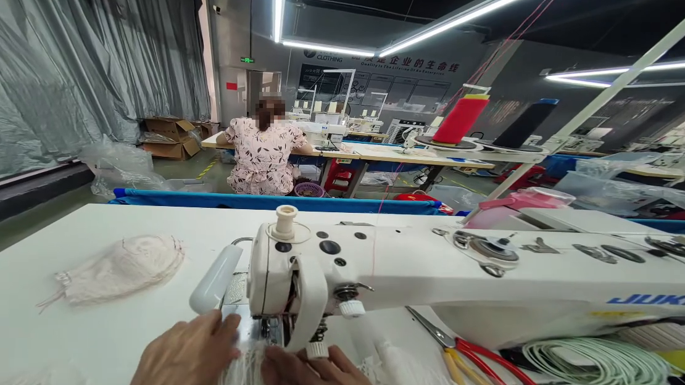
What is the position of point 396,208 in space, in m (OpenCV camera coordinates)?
(0.189, 0.080, 0.793)

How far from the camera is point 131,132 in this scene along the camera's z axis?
172.4 cm

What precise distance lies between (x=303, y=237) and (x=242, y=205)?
0.497 m

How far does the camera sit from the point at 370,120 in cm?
300.7

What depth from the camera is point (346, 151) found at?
146.0 centimetres

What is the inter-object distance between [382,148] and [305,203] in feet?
4.300

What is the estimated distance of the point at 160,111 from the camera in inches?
89.81

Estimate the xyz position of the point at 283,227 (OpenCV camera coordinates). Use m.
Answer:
(-0.045, 0.037, 0.143)

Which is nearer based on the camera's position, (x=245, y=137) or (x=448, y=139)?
(x=448, y=139)

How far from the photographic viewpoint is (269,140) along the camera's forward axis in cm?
87.6

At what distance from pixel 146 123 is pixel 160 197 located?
2629mm

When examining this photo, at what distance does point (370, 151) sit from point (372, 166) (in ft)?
1.955

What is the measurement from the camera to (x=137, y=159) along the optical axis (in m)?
1.403

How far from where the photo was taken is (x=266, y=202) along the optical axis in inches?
23.65

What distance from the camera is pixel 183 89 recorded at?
9.024ft

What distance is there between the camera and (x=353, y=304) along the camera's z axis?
0.405ft

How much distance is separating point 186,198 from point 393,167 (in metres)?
2.092

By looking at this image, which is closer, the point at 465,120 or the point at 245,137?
the point at 465,120

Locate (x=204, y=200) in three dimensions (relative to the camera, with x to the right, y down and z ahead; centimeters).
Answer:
(-42.4, 3.3, 51.5)

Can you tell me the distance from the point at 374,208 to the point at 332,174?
1.512 meters
